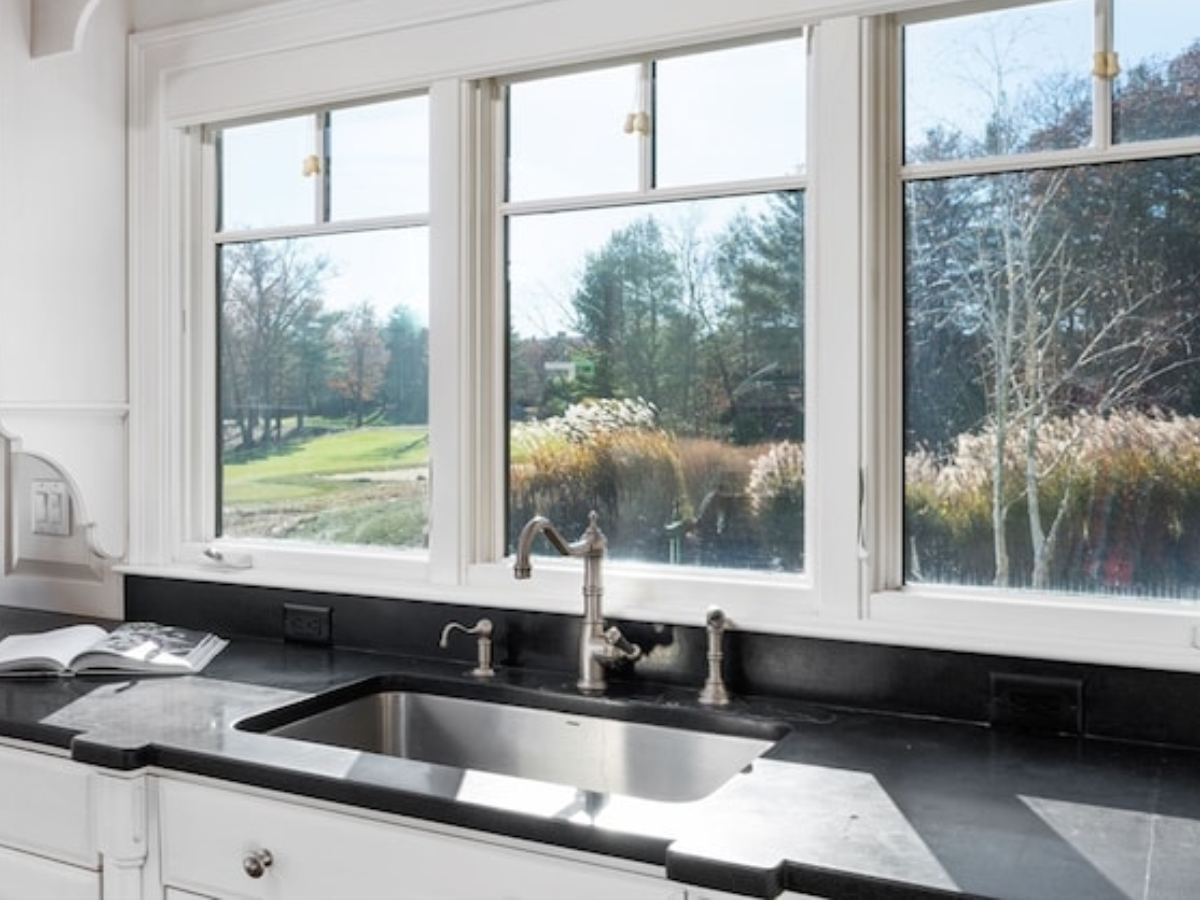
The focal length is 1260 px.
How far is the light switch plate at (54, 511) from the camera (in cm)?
270.9
